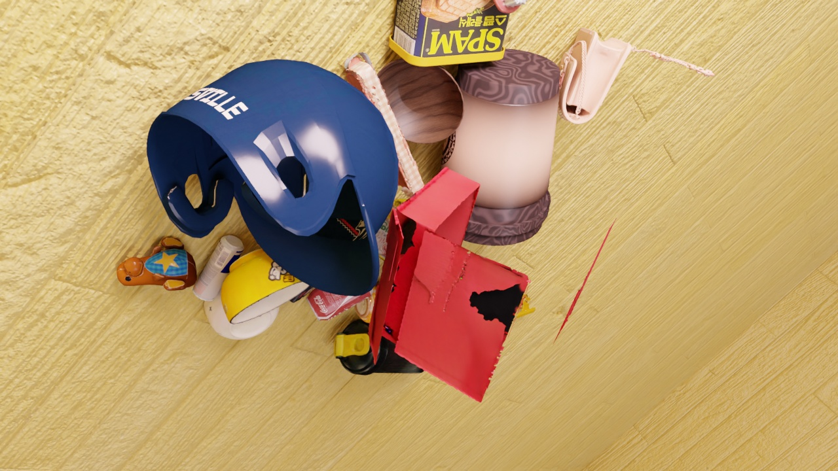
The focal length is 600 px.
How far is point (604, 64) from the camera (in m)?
0.750
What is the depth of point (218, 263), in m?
0.786
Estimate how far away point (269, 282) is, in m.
0.753
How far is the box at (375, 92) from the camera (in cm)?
73.4
